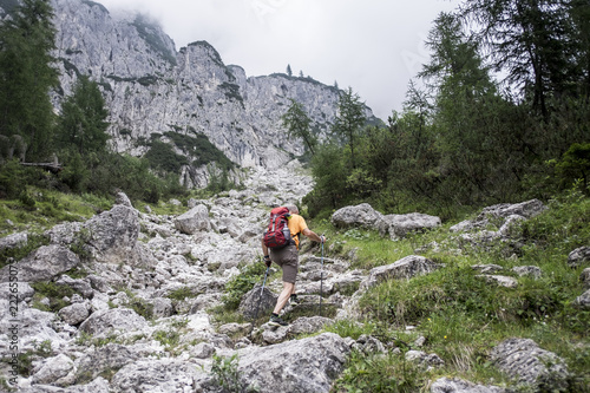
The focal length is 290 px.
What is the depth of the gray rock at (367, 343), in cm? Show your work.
Edge pixels: (356, 339), (385, 353)
True size ≈ 33.7 cm
Size in the image = √((385 − 356)² + (353 − 339)²) = 32 px
Depth = focal length × true size / size in the image = 290 × 33.7 / 32 = 305.4 cm
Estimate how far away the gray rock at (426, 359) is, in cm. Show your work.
Edge pixels: (404, 355), (444, 363)
True size ≈ 37.3 cm
Size in the image = √((444 − 404)² + (363 − 355)²) = 41 px
Depth = focal length × true size / size in the image = 290 × 37.3 / 41 = 263.8 cm
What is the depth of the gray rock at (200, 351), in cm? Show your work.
Edge pixels: (189, 350), (215, 350)
True size ≈ 33.2 cm
Size in the image = 215 − 189 = 26 px
Depth = focal length × true size / size in the image = 290 × 33.2 / 26 = 370.3 cm
